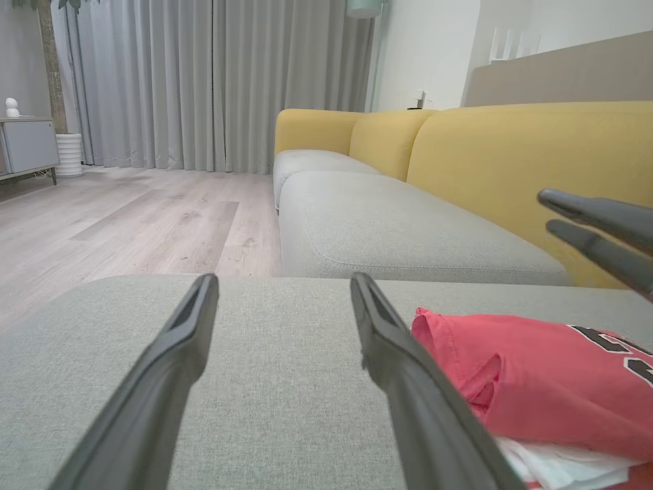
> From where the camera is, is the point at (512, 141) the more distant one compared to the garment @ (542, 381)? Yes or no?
Yes
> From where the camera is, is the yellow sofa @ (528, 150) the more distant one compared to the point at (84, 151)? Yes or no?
No
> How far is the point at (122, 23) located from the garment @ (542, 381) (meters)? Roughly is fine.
4.09 meters
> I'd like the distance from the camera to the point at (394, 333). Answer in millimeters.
81 millimeters
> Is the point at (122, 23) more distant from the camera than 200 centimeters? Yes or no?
Yes
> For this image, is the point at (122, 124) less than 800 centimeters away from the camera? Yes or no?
Yes
